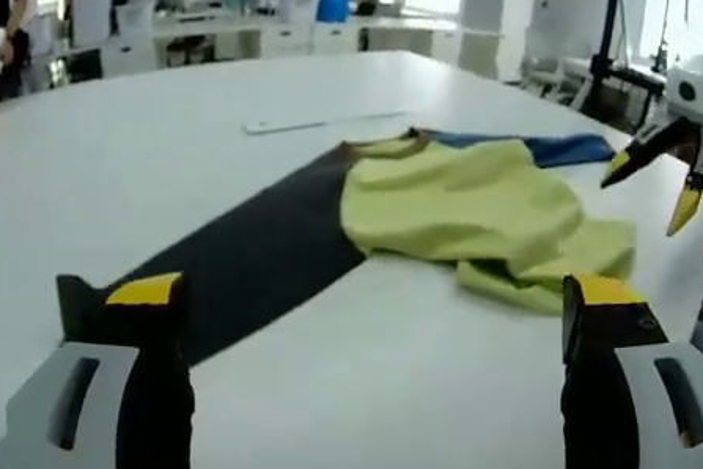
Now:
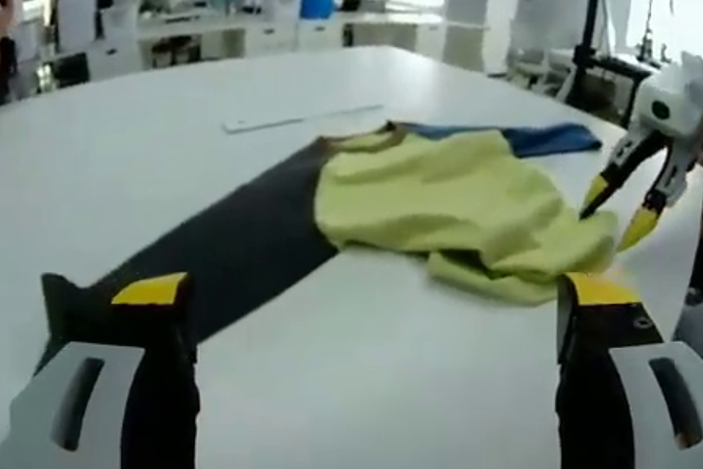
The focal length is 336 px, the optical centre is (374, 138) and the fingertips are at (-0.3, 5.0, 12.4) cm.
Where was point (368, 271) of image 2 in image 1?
[396, 278]
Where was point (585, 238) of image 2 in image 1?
[607, 250]
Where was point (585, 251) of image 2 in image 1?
[607, 262]
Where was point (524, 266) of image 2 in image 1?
[549, 276]
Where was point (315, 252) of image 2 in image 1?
[341, 258]
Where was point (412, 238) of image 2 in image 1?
[440, 246]
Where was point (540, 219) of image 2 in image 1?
[563, 229]
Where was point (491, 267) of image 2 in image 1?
[517, 276]
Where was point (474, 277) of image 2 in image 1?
[501, 287]
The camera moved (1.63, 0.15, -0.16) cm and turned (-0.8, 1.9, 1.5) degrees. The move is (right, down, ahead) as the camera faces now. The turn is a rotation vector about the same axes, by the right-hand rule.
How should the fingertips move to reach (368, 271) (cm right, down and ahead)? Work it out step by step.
In image 1: (396, 278)
Lens distortion: too large to triangulate
Depth ≈ 25.3 cm
Right of the camera ≈ -0.5 cm
Down from the camera ≈ 10.6 cm
Offset = (right, down, depth) - fingertips = (-0.5, 10.6, 25.3) - (-0.3, 5.0, 12.4) = (-0.2, 5.6, 12.9) cm
Between the fingers? no
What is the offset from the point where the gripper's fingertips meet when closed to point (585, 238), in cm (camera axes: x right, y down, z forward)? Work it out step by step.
In image 1: (607, 250)
Lens distortion: too large to triangulate
Depth ≈ 25.7 cm
Right of the camera ≈ 19.7 cm
Down from the camera ≈ 9.3 cm
Offset = (right, down, depth) - fingertips = (19.7, 9.3, 25.7) - (-0.3, 5.0, 12.4) = (20.0, 4.3, 13.3) cm
Between the fingers? no
